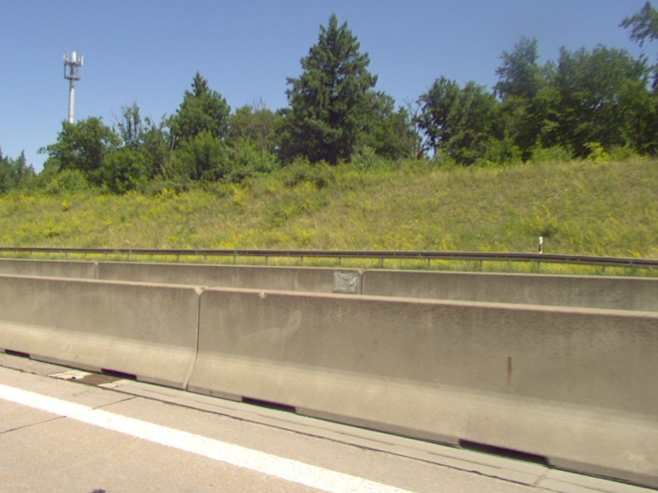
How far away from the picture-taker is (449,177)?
36478 millimetres

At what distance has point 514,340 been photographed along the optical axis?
4774 millimetres

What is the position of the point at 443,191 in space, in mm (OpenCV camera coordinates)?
(5944, -2880, 35408)

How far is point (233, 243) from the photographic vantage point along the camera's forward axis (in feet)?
122

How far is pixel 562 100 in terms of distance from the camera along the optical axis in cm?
7133

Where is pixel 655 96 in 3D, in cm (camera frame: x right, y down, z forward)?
(3193, -1469, 6936)

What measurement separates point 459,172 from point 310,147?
38.4m

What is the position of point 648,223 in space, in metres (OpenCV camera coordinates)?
(12.67, -0.93, 28.12)

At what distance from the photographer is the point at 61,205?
5495cm

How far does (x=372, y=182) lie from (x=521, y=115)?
4514 centimetres

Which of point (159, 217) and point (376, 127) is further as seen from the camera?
point (376, 127)

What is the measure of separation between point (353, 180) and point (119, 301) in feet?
108

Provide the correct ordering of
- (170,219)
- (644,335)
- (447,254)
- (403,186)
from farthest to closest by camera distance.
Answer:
(170,219) > (403,186) > (447,254) > (644,335)

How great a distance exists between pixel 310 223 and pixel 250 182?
8384mm

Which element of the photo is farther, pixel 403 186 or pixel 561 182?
pixel 403 186

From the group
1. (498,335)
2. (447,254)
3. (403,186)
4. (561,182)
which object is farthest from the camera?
(403,186)

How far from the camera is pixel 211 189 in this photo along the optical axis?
4394cm

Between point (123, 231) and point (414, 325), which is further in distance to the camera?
point (123, 231)

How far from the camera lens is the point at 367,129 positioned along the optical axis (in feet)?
256

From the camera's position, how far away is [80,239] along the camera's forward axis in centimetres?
4631

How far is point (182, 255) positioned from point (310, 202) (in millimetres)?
9682

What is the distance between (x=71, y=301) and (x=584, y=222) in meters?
26.4

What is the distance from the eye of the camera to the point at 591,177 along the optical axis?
106ft
